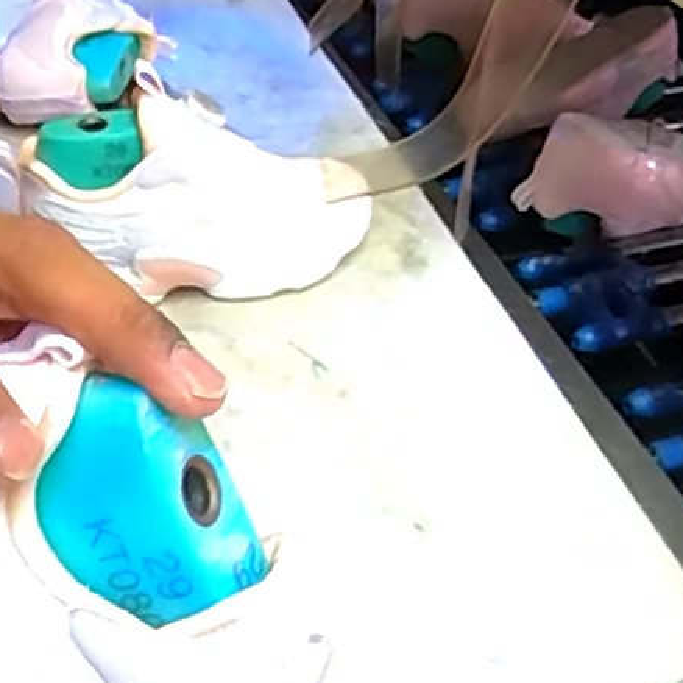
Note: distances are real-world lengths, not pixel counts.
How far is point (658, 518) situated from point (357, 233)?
0.741ft

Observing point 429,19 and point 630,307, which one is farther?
point 429,19

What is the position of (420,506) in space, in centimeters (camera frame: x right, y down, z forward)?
(3.5, 7.3, 42.6)

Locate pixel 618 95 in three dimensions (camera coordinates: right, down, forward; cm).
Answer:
(22.4, -19.9, 77.2)

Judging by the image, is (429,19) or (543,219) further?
(429,19)

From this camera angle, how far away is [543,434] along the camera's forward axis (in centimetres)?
46.6

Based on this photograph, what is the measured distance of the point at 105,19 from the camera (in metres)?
0.67

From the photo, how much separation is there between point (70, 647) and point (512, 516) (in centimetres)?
25.3

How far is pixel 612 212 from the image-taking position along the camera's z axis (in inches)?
25.67

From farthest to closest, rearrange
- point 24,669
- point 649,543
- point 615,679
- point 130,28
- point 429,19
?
1. point 429,19
2. point 130,28
3. point 649,543
4. point 615,679
5. point 24,669

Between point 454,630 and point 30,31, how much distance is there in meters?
0.50

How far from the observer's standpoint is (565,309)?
0.61 meters

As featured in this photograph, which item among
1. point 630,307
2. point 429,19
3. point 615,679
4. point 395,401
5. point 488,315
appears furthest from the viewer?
point 429,19

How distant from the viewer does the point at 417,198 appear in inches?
24.32

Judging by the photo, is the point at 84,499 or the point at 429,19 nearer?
the point at 84,499

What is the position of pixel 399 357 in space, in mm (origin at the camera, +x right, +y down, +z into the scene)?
(31, 9, 499)

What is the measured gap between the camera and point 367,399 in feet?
1.57

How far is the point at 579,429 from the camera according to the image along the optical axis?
0.47 m

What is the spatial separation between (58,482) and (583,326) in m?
0.44

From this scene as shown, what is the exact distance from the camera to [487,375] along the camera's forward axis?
495mm

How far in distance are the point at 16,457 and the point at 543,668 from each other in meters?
0.25

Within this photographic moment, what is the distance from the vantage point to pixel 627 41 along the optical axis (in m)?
0.76

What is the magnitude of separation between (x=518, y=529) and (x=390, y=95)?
49.8cm
